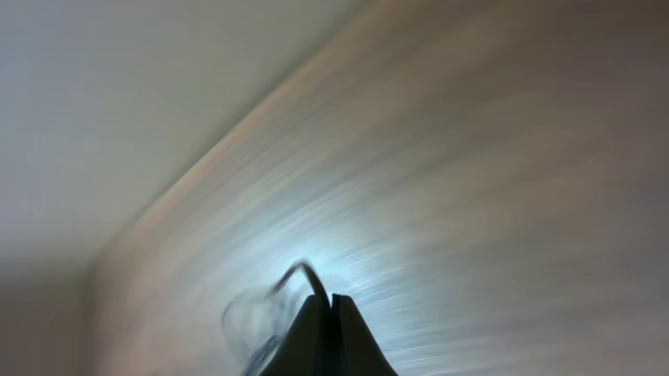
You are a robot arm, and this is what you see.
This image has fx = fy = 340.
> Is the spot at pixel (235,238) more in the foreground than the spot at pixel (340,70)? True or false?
false
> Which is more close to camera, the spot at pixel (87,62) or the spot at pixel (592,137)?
I'd say the spot at pixel (592,137).
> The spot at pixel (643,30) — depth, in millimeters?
Roughly 320 mm from the viewpoint.
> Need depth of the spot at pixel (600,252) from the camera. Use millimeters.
The camera is 320 mm from the spot at pixel (600,252).
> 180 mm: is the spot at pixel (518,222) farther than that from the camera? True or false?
true
